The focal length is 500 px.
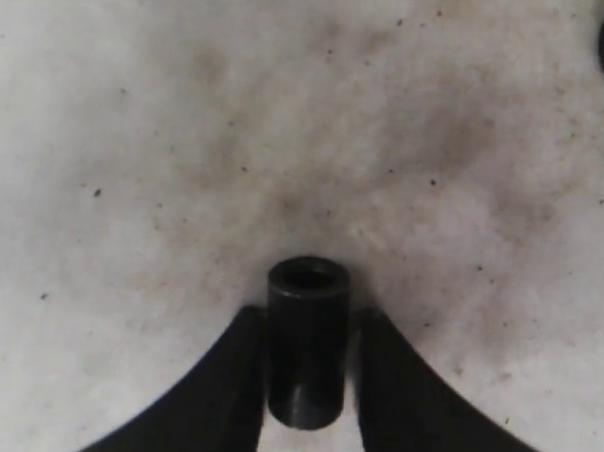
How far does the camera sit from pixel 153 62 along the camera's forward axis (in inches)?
3.80

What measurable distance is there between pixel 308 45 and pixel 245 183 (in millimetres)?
31

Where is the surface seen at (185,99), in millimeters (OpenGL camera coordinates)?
(-23, 25, -99)

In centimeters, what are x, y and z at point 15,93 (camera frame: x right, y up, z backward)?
(-5.6, 2.6, -9.8)

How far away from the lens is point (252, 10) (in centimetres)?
9.4

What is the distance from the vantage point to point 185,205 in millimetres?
108

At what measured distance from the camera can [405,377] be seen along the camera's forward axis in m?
0.085

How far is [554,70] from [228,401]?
8.8 centimetres

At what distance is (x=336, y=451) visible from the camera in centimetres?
13.6

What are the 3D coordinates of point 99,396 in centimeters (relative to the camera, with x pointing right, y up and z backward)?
(-4.9, -4.1, -12.6)

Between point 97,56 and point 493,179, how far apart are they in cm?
8.5

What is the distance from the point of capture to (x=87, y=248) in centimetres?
11.1

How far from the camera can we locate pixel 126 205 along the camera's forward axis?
0.352 ft

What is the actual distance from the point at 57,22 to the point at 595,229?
4.75 inches

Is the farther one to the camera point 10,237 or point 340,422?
point 340,422

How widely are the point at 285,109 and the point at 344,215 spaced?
0.027 m

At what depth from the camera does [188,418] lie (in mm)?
73

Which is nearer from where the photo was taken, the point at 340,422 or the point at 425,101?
the point at 425,101

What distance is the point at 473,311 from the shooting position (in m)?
0.122

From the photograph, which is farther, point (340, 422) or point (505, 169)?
point (340, 422)

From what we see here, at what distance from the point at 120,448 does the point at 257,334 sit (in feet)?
0.127
